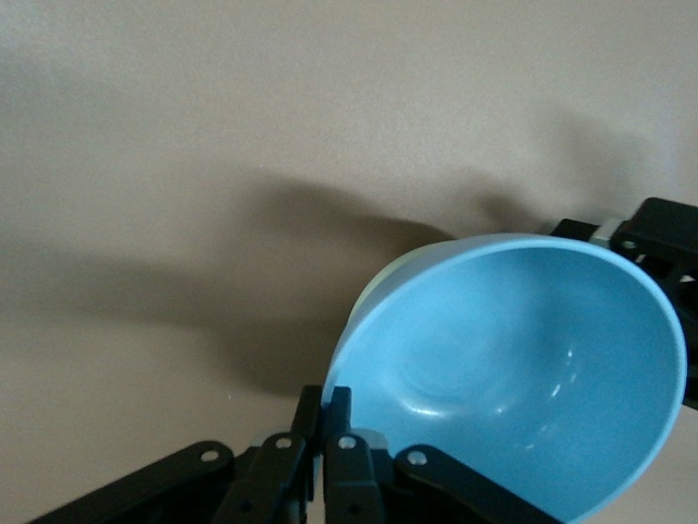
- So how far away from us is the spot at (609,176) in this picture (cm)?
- 27.4 cm.
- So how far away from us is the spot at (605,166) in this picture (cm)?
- 27.2 cm.
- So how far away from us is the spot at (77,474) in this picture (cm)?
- 25.1 cm.
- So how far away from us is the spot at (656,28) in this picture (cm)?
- 25.1 cm.
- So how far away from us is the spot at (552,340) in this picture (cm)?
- 19.1 cm.
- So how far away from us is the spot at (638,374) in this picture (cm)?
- 16.3 cm.
